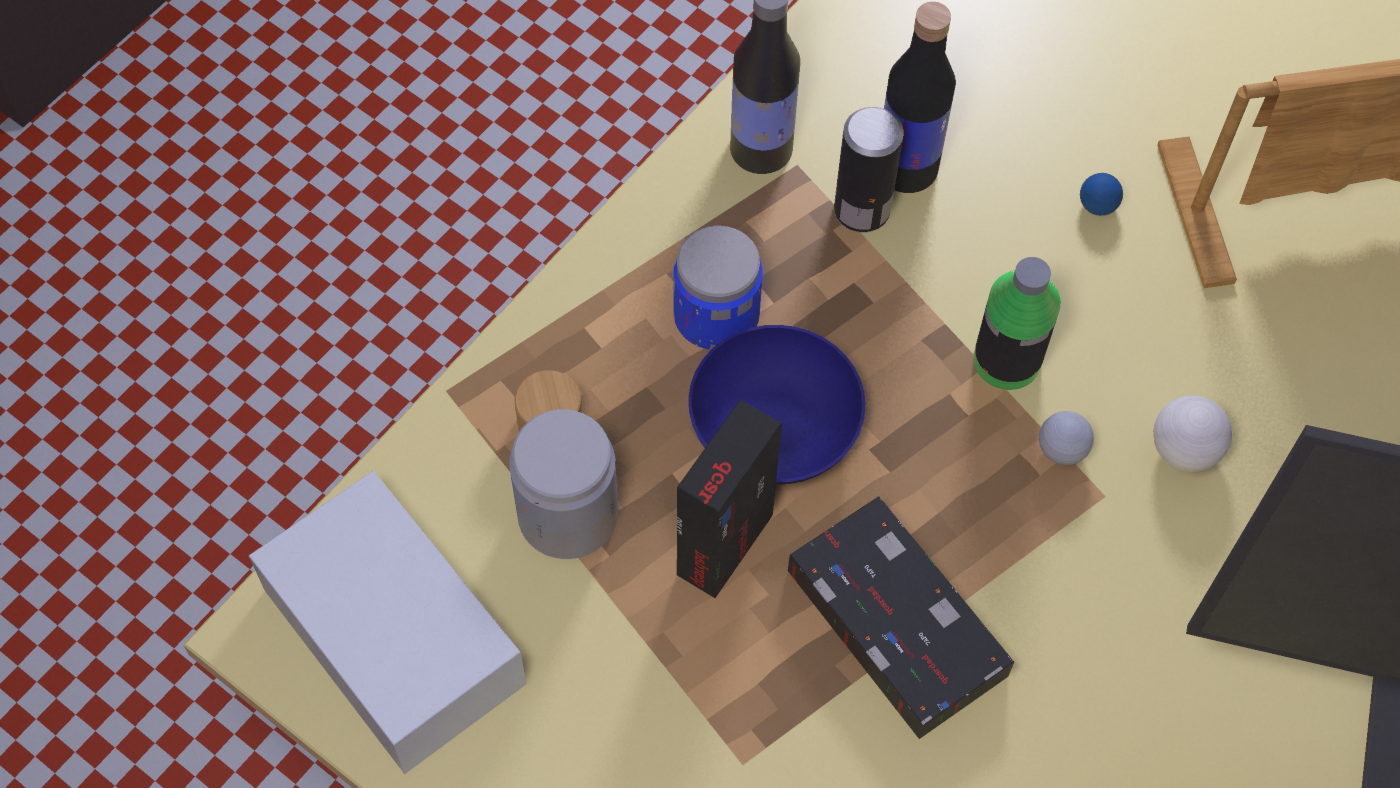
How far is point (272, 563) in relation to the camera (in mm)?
1723

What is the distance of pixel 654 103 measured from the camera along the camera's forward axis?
9.355ft

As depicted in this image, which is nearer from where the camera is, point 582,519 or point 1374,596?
point 1374,596

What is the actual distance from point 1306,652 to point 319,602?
0.781 metres

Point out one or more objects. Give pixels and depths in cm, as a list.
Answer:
- can [868,169]: 186.8 cm

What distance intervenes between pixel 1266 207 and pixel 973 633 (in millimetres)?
539

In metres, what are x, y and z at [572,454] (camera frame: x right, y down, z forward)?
(-0.104, 0.049, 1.717)

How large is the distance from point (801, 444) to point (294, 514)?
36.30 inches

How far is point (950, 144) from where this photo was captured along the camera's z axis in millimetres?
2013

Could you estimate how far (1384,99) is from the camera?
183.6 centimetres

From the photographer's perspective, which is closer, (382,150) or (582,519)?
(582,519)

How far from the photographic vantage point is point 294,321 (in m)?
2.691

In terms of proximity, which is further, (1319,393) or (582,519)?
(1319,393)

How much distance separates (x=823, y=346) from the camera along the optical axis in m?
1.868

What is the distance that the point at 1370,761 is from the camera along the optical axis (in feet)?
5.663

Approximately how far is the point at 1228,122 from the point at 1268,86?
0.052 metres

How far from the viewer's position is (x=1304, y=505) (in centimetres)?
142.8

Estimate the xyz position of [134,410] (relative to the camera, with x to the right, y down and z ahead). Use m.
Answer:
(-0.704, 0.021, 2.630)
